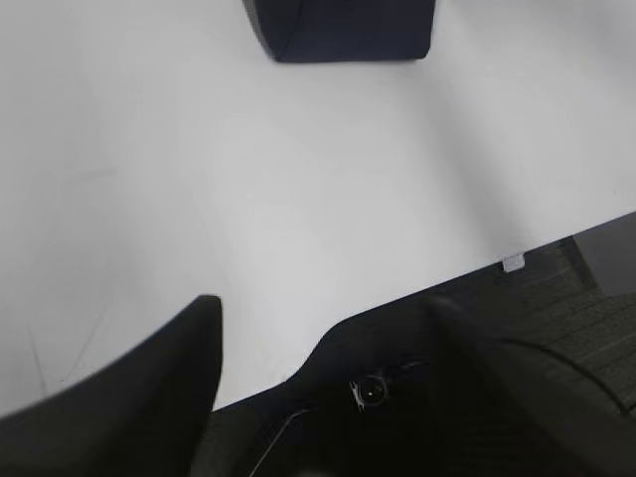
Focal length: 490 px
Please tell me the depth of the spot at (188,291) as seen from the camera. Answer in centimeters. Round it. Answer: The depth is 33 centimeters.
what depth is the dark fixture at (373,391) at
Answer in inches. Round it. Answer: Depth: 35 inches.
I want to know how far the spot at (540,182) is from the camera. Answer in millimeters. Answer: About 406 millimeters from the camera.
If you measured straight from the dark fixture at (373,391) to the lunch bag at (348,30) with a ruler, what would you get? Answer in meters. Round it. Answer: My estimate is 0.71 meters.
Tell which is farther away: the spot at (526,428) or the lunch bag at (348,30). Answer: The lunch bag at (348,30) is more distant.
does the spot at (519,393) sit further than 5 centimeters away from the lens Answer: Yes.
